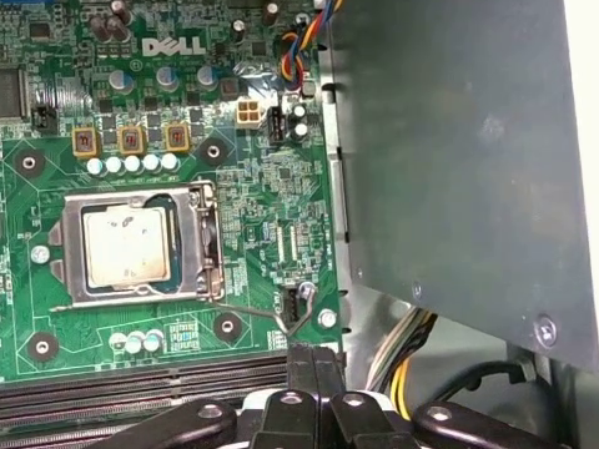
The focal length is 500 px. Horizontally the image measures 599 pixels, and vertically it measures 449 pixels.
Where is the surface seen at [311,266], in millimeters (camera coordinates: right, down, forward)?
(5, 18, 220)

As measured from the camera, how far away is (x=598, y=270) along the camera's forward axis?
8.3 centimetres

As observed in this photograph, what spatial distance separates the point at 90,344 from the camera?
203mm

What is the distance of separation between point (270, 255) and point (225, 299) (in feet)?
0.089

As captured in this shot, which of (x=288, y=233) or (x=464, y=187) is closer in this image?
(x=464, y=187)

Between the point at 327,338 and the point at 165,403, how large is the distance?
7.4 cm

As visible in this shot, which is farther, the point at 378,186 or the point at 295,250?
the point at 295,250

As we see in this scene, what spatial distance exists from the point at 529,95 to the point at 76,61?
180 millimetres

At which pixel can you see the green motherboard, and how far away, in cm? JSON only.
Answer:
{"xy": [16, 102], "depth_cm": 19.7}

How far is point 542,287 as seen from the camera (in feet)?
0.315

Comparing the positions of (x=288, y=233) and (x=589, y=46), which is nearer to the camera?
(x=589, y=46)

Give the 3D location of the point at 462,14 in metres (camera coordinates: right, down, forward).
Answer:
(0.038, -0.049, 0.115)

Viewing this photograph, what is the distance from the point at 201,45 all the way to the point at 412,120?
0.109 m

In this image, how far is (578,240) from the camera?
8.6 centimetres

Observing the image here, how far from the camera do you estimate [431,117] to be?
0.450 ft

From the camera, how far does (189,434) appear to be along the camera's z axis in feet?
0.320

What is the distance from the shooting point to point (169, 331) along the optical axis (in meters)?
0.209

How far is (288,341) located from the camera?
8.55 inches
